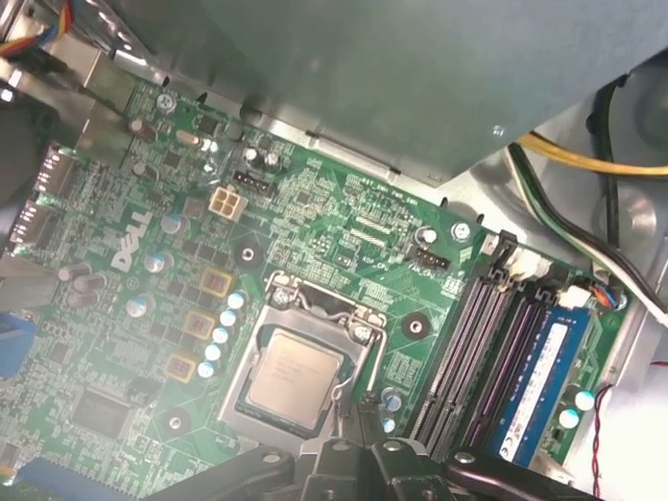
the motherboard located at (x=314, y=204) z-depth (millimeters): 171
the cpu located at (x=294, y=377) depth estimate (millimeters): 165
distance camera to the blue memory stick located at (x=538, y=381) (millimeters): 152
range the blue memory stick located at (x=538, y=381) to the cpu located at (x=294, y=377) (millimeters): 92
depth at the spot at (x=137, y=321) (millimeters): 169
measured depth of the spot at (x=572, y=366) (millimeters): 141
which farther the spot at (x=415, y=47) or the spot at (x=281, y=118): spot at (x=281, y=118)
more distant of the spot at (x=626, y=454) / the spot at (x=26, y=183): spot at (x=626, y=454)
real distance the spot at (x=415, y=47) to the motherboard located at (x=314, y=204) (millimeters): 92
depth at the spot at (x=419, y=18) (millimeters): 76
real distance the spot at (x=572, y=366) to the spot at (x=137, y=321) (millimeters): 166
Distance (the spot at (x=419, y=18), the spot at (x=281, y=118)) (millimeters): 109
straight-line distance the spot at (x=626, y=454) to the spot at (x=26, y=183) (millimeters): 253
